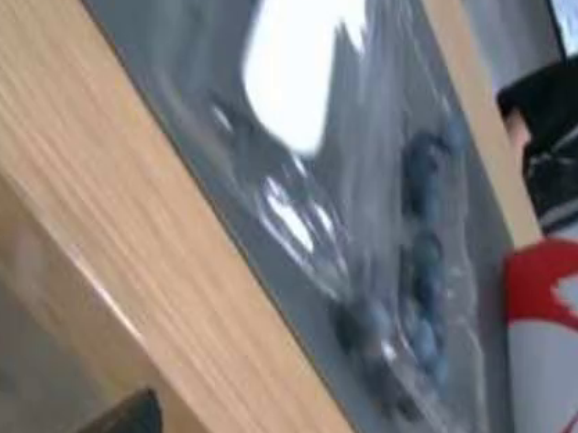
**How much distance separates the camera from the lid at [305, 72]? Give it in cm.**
26.0

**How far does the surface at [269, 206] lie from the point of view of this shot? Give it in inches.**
10.1

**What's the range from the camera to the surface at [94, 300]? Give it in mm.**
175

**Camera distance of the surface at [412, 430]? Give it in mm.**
316

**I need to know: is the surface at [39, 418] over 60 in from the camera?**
No.

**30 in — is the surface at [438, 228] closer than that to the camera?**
Yes.

